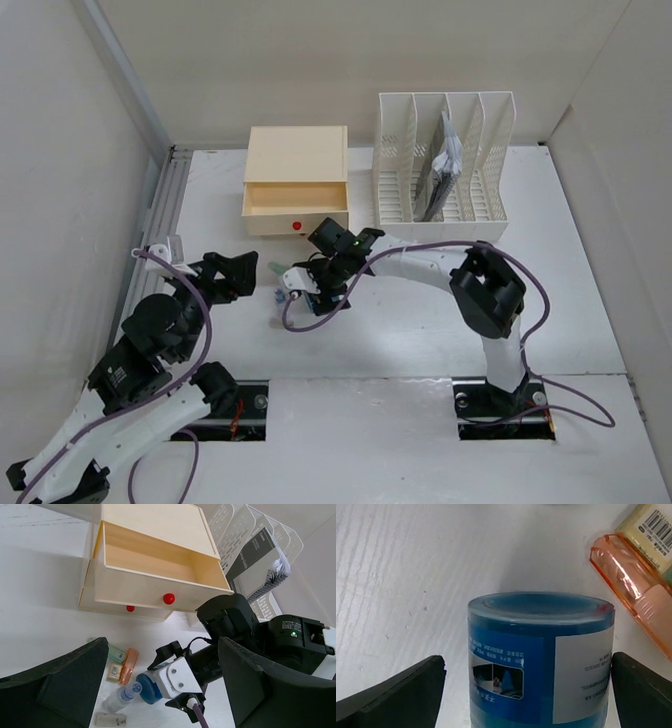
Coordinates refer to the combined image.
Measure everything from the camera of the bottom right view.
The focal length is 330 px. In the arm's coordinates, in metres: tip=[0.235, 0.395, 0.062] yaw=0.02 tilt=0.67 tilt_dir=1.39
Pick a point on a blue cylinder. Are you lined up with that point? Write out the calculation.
Blue cylinder: at (539, 693)
Where the gripper would land if lowered vertically: (527, 661)
Gap right in the image ≈ 0.000 m
Gap up in the image ≈ -0.001 m
Image right, in the arm's axes = (cos(yaw), sin(yaw)) = (cos(0.02), sin(0.02)) = (1.000, 0.020)
Image up, in the arm's axes = (-sin(yaw), cos(yaw)) = (-0.020, 1.000)
Move = gap right × image right + gap up × image up = 0.000 × (1.000, 0.020) + (-0.001) × (-0.020, 1.000) = (0.000, -0.001) m
Target = tip + move = (0.235, 0.395) + (0.000, -0.001) = (0.235, 0.394) m
Distance to move = √(0.000² + (-0.001)²) = 0.001 m
Lined up (within 0.02 m)? 0.001 < 0.02, so yes
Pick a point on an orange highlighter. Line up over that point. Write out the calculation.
Orange highlighter: at (649, 596)
Where the gripper would land if lowered vertically: (527, 661)
Gap right in the image ≈ 0.066 m
Gap up in the image ≈ 0.024 m
Image right, in the arm's axes = (cos(yaw), sin(yaw)) = (cos(0.02), sin(0.02)) = (1.000, 0.020)
Image up, in the arm's axes = (-sin(yaw), cos(yaw)) = (-0.020, 1.000)
Move = gap right × image right + gap up × image up = 0.066 × (1.000, 0.020) + 0.024 × (-0.020, 1.000) = (0.066, 0.025) m
Target = tip + move = (0.235, 0.395) + (0.066, 0.025) = (0.301, 0.420) m
Distance to move = √(0.066² + 0.025²) = 0.071 m
Lined up before moving (within 0.02 m)? 0.071 ≥ 0.02, so no
